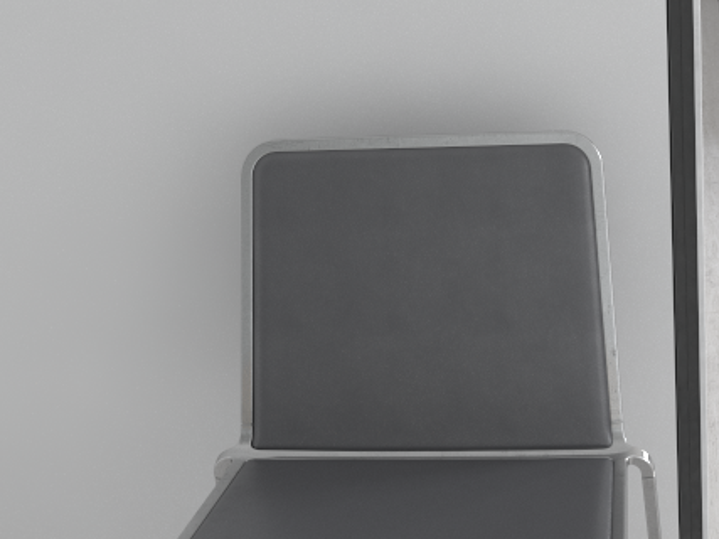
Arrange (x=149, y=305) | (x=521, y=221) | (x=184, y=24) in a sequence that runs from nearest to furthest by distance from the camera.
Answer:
(x=521, y=221) → (x=184, y=24) → (x=149, y=305)

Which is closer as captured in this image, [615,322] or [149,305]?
[615,322]

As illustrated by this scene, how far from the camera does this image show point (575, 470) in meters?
1.66

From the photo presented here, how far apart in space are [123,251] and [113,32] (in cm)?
29

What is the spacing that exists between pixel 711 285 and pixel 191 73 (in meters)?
1.79

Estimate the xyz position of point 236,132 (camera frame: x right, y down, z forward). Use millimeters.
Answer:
(-150, -170, 1869)

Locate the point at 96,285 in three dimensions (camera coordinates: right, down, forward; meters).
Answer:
(-0.34, 0.02, 1.98)

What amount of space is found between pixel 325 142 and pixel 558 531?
0.52 m

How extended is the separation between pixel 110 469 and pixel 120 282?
278 millimetres

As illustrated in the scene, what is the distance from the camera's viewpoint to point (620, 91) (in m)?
1.75

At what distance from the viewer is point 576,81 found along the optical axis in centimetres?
176

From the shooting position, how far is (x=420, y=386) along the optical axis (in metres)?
1.74

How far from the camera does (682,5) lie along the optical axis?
1.92 meters

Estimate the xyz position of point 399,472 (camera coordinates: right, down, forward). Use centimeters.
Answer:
(5, 23, 170)

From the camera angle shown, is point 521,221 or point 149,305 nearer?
point 521,221

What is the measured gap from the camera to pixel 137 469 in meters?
2.07

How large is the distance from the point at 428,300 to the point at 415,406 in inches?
5.0

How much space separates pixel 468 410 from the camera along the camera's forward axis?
1.73 metres

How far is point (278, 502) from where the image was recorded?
1656 millimetres

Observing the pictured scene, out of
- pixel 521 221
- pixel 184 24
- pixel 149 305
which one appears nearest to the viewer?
pixel 521 221

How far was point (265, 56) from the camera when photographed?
1826mm

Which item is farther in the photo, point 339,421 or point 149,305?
point 149,305

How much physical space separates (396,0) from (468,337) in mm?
408
